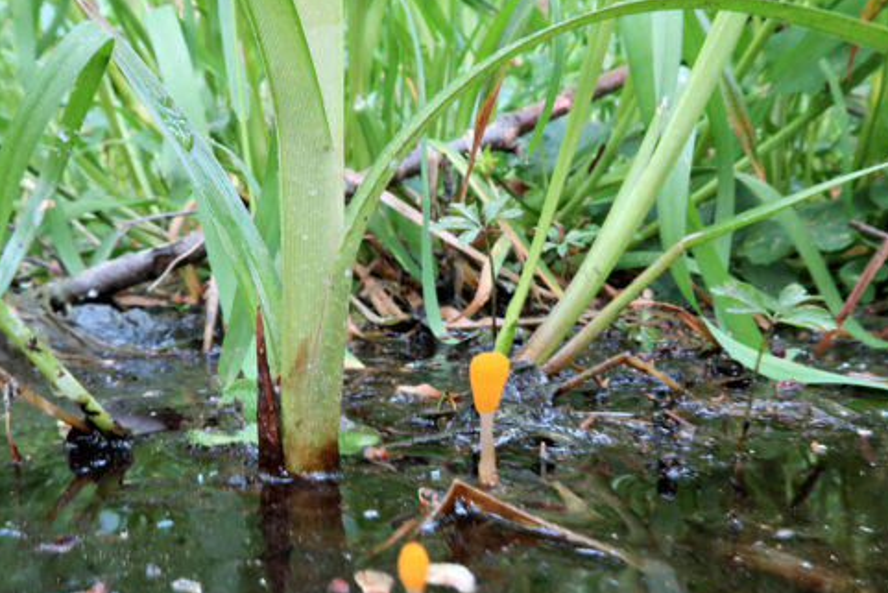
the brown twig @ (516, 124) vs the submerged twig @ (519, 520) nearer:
The submerged twig
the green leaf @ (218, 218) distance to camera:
18cm
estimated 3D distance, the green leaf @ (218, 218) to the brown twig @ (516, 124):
24cm
